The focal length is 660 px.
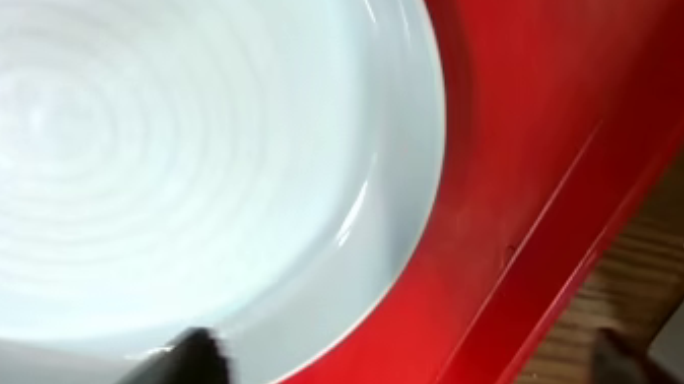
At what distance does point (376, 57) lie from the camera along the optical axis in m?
0.16

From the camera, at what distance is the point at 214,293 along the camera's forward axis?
7.99 inches

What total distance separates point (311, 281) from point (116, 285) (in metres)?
0.06

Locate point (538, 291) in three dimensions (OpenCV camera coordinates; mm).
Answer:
(60, 30, 200)

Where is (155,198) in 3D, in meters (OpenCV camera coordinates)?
(-0.049, 0.001, 0.181)

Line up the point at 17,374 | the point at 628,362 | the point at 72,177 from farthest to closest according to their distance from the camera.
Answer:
the point at 17,374, the point at 72,177, the point at 628,362

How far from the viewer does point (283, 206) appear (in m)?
0.19

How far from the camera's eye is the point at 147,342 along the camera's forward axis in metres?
0.21

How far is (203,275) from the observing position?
7.80 inches

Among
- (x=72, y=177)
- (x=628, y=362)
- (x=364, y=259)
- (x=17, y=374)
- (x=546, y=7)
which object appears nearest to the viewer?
(x=628, y=362)

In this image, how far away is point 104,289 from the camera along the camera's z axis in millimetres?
197

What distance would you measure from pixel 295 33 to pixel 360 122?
0.098ft

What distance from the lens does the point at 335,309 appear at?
0.20m

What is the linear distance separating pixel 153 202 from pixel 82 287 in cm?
3.6

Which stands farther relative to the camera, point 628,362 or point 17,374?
point 17,374

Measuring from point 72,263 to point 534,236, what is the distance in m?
0.13

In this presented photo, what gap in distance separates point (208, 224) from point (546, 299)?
4.02 inches

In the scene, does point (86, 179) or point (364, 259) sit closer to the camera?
point (86, 179)

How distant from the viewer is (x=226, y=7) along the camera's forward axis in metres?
0.15

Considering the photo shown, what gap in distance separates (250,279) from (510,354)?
0.279 ft

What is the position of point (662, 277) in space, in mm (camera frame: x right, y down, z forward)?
(109, 29, 218)

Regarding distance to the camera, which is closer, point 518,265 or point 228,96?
point 228,96

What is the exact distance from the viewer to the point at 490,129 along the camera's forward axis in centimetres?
17.5
